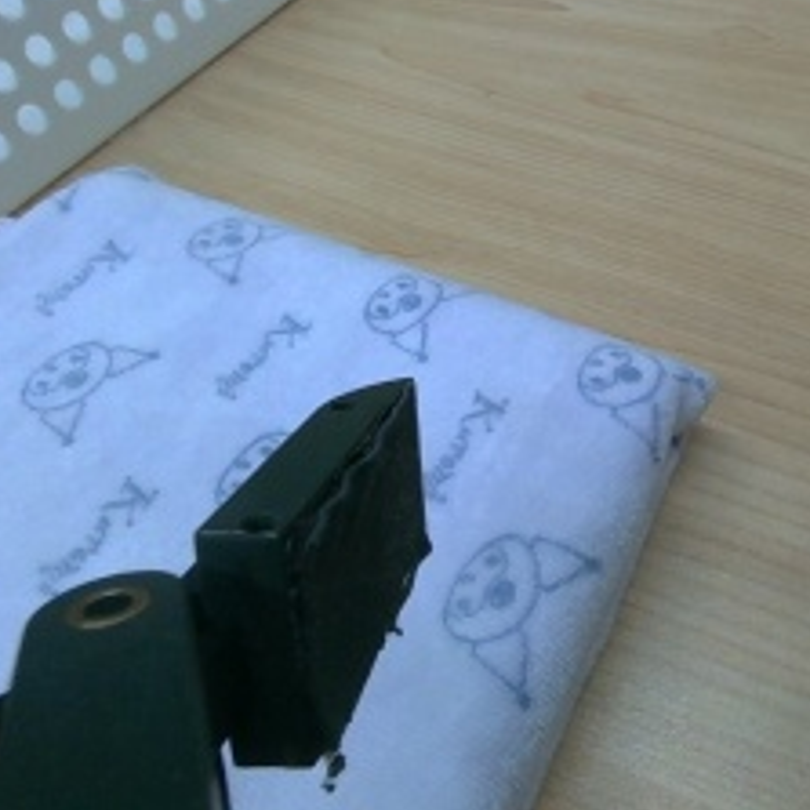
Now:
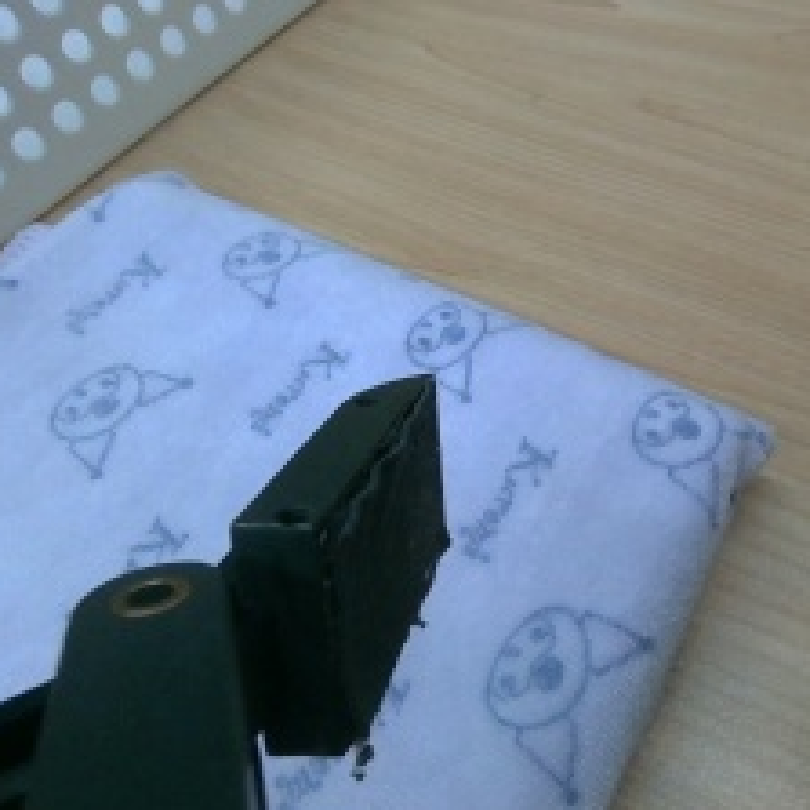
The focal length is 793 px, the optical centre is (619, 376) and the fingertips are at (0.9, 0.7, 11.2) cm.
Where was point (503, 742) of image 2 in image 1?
[459, 656]
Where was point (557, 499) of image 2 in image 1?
[508, 441]
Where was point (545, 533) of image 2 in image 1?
[498, 472]
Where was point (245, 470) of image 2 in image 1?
[212, 431]
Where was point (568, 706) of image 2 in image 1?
[520, 620]
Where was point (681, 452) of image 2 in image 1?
[623, 394]
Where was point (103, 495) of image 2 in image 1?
[74, 459]
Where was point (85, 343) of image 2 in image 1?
[54, 323]
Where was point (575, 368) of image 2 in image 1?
[524, 327]
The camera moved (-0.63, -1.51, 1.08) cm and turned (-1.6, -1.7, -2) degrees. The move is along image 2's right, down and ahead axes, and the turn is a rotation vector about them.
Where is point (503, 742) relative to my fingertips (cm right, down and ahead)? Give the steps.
Match in image 1: (459, 656)
Lens distortion: small
With the camera's turn undone = (459, 656) rotated by (1.6, 1.7, 2) degrees = (476, 625)
Parallax in y = 625 − 742 = -117 px
Pixels from centre = 625 − 376 = 249 px
Depth = (focal length × move down − pixels from centre × move ahead) ÷ parallax = (793 × (-1.51) − 249 × 1.08) ÷ (-117) = (-1197.43 − 268.92) ÷ (-117) = -1466.35 ÷ (-117) = 12.5 cm
Right of the camera = (x − centre x) × depth ÷ focal length = (503 − 619) × 12.5 ÷ 793 = -1.8 cm
Down from the camera = (y − centre y) × depth ÷ focal length = (742 − 376) × 12.5 ÷ 793 = 5.8 cm
From the fingertips = (right, down, depth) − fingertips = (-1.8, 5.8, 12.5) − (0.9, 0.7, 11.2) = (-2.7, 5.1, 1.3) cm
Between the fingers? no
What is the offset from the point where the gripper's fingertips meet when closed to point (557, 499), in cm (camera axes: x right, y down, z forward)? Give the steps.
Match in image 1: (508, 441)
Lens distortion: small
With the camera's turn undone = (508, 441) rotated by (1.6, 1.7, 2) degrees = (530, 415)
Parallax in y = 415 − 499 = -84 px
Pixels from centre = 415 − 376 = 39 px
Depth = (focal length × move down − pixels from centre × move ahead) ÷ parallax = (793 × (-1.51) − 39 × 1.08) ÷ (-84) = (-1197.43 − 42.12) ÷ (-84) = -1239.55 ÷ (-84) = 14.8 cm
Right of the camera = (x − centre x) × depth ÷ focal length = (557 − 619) × 14.8 ÷ 793 = -1.2 cm
Down from the camera = (y − centre y) × depth ÷ focal length = (499 − 376) × 14.8 ÷ 793 = 2.3 cm
From the fingertips = (right, down, depth) − fingertips = (-1.2, 2.3, 14.8) − (0.9, 0.7, 11.2) = (-2.1, 1.6, 3.6) cm
Between the fingers? no
